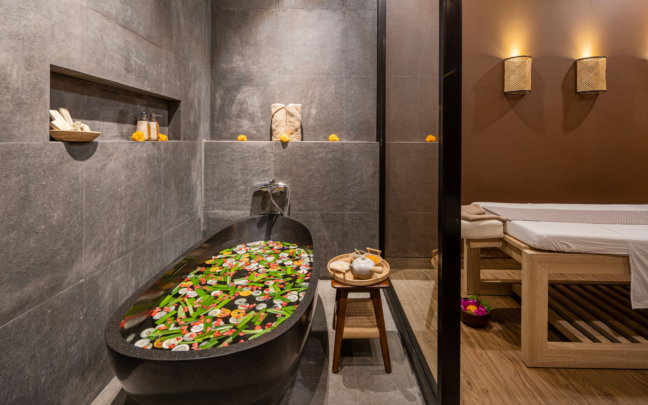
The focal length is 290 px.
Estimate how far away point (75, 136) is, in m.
1.348
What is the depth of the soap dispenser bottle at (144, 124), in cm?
215.8
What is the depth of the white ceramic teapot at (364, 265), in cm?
174.0
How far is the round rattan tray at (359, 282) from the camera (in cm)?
175.6
